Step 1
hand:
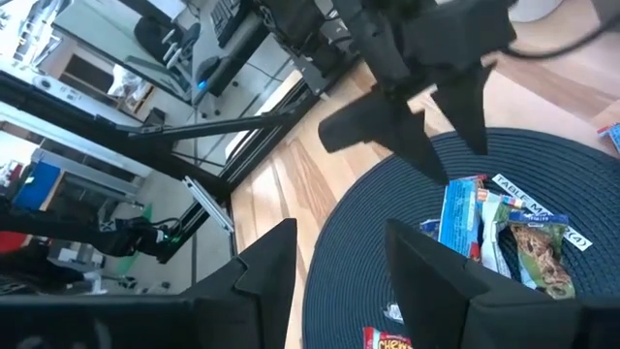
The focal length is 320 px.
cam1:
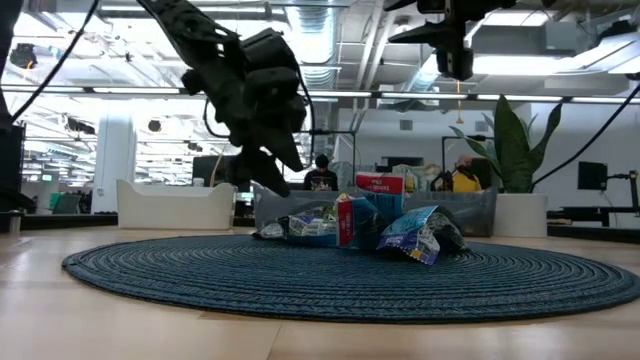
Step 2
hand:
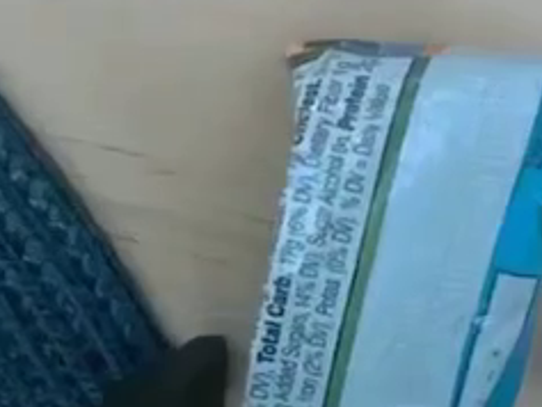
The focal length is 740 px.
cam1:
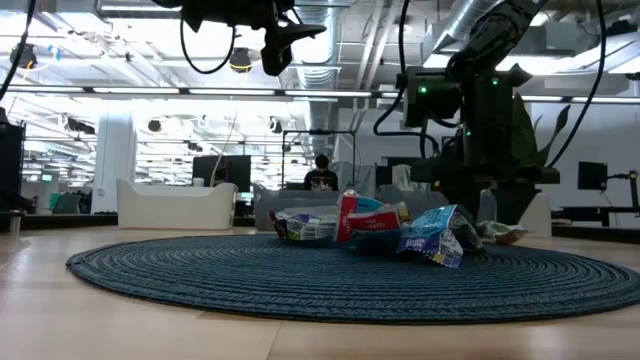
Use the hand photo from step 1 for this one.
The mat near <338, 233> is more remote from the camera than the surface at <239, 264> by 36.5 cm.
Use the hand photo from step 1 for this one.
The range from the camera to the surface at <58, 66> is 350.2 cm.
